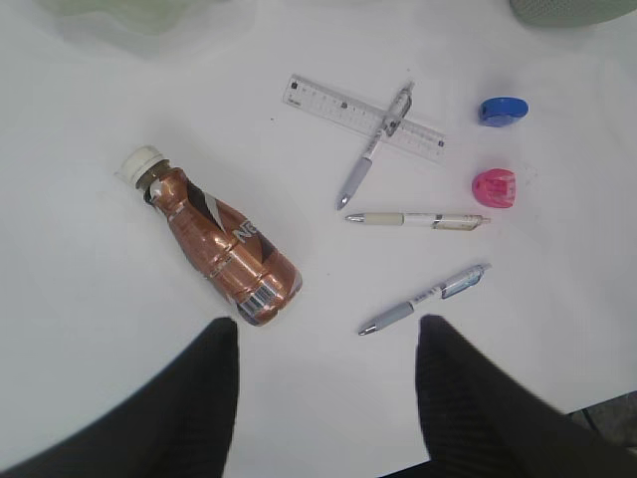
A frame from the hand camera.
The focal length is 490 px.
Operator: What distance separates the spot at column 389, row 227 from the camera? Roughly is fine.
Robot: Somewhere near 0.46 meters.
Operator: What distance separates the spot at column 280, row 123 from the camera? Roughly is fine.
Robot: Somewhere near 0.45 meters.
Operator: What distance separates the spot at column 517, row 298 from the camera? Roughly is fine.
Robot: Somewhere near 0.49 meters.
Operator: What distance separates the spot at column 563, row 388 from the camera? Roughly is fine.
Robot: Somewhere near 0.49 meters.
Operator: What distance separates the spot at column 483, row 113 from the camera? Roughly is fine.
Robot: Somewhere near 0.49 meters.
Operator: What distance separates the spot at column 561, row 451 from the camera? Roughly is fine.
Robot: Somewhere near 0.07 meters.
